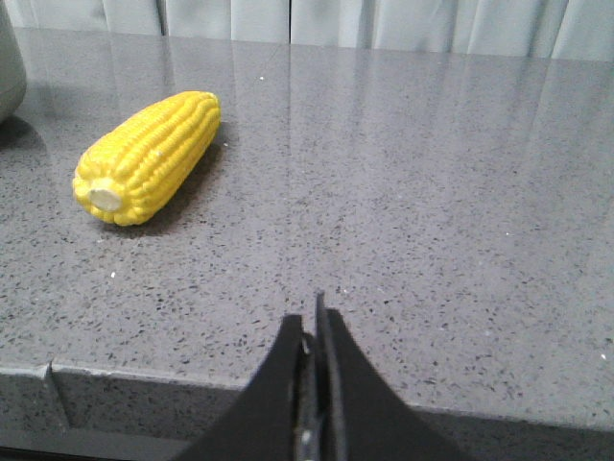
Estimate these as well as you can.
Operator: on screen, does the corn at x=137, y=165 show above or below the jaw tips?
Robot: Above.
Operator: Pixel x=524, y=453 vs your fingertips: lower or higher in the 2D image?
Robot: Lower.
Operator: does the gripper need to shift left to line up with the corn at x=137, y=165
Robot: Yes
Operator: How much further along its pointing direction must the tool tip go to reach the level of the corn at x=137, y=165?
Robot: Approximately 5.9 in.
